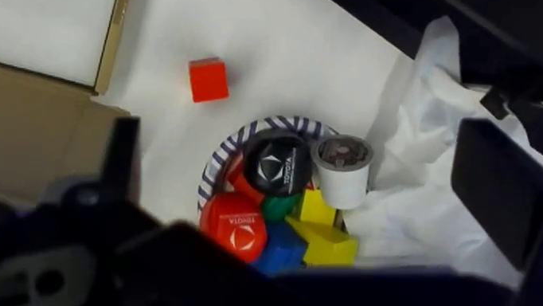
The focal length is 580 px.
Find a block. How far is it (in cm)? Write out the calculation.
Position in the image: (208, 76)
Endpoints: (205, 59), (211, 100)
Apparent span = √((211 - 205)² + (100 - 59)²) = 41 px
Real span ≈ 3.5 cm
Distance from the camera = focal length · real span / apparent span = 580 · 3.5 / 41 = 49.5 cm
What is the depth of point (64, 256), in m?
0.11
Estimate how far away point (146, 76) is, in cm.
53.1
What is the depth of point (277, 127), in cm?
50.5
